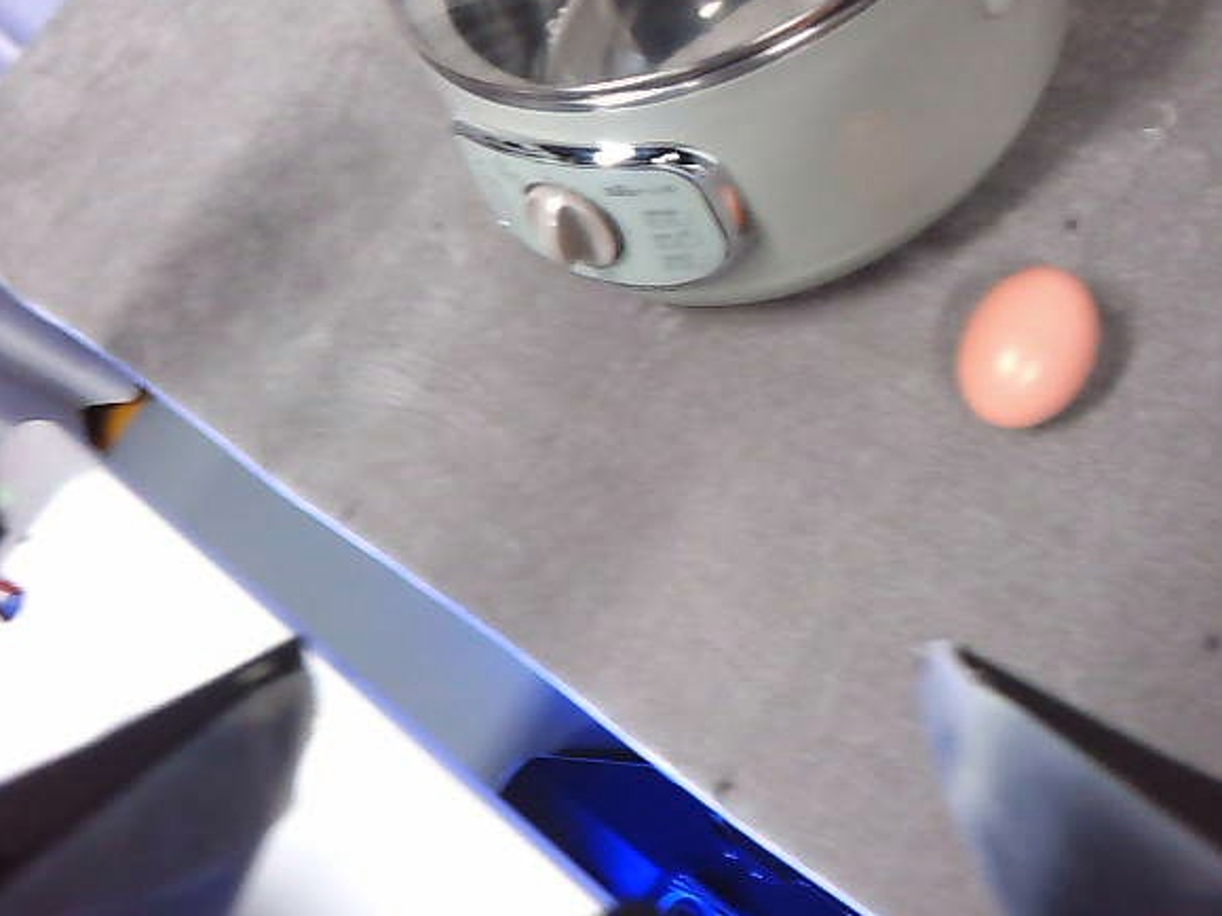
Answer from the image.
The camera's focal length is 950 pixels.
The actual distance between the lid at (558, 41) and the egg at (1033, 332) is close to 260 mm.
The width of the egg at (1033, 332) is 43 mm.
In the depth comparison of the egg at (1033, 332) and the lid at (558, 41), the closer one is the egg.
